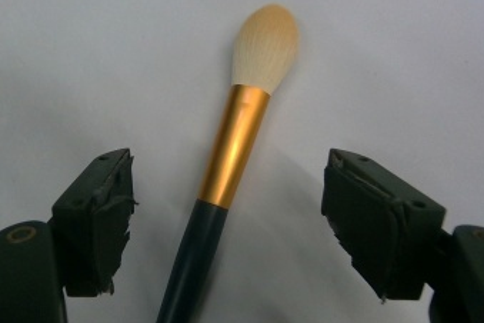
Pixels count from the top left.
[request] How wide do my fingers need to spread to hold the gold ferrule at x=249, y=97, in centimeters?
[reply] 1.3
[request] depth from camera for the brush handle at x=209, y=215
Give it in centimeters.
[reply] 11.0
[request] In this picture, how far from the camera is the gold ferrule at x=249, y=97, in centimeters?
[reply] 11.7
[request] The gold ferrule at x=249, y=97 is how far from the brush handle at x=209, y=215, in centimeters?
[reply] 4.6
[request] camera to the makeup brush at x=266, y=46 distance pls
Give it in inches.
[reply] 4.6
